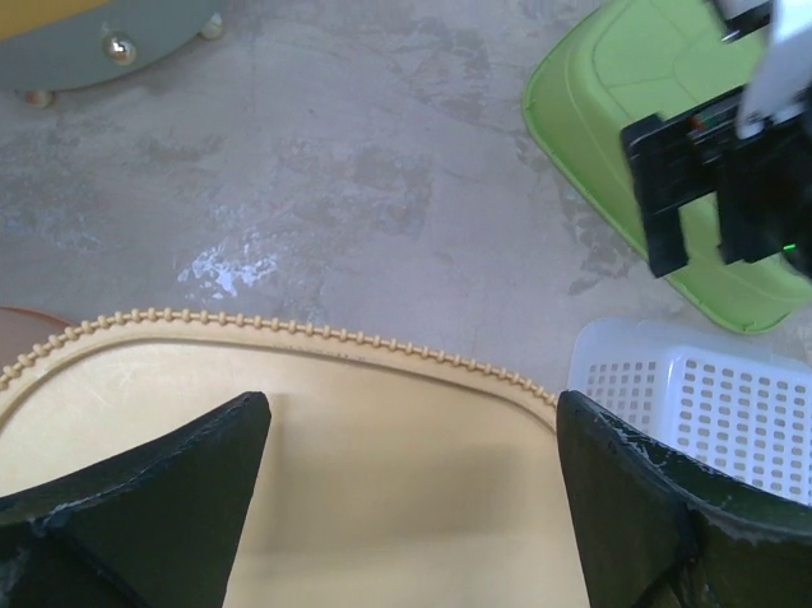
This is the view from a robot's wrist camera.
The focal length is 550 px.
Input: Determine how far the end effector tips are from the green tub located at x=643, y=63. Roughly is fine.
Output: Around 448 millimetres
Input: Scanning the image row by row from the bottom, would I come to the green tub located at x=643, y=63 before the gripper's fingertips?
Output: No
